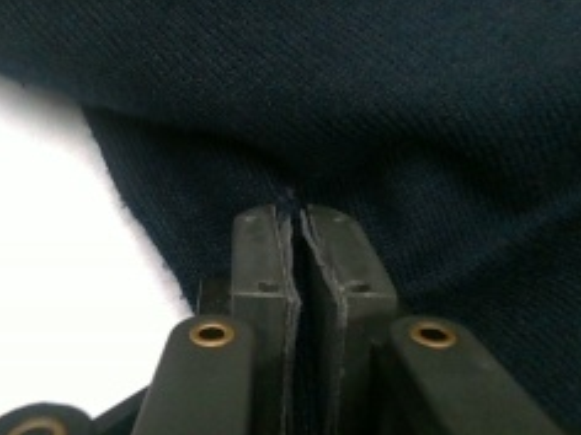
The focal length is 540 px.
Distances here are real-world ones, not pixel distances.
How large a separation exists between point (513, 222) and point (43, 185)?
0.325 feet

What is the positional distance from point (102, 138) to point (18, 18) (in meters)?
0.030

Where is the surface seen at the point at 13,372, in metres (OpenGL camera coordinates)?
(-0.053, -0.030, -0.098)

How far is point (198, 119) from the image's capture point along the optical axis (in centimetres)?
10.5

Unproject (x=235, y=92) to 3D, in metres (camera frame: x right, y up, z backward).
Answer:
(-0.011, 0.024, -0.100)

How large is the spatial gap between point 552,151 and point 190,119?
71mm

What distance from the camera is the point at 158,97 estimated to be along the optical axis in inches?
4.03

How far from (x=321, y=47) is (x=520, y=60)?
0.136ft

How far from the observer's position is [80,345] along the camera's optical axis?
10.2cm

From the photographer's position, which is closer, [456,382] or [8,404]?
[456,382]

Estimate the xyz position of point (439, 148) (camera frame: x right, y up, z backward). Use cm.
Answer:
(2.9, 1.4, -10.9)

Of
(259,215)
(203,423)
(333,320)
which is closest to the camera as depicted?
(203,423)

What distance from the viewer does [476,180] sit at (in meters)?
0.111

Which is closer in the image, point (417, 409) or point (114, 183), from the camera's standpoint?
point (417, 409)

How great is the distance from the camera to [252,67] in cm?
10.1

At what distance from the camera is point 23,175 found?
115 mm

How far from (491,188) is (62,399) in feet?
0.306

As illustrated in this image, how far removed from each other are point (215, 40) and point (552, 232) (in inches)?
2.92

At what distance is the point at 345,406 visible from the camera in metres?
0.081

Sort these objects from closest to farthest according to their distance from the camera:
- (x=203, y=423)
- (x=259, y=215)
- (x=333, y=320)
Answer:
1. (x=203, y=423)
2. (x=333, y=320)
3. (x=259, y=215)

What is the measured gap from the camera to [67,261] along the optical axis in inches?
4.27

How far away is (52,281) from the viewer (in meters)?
0.106
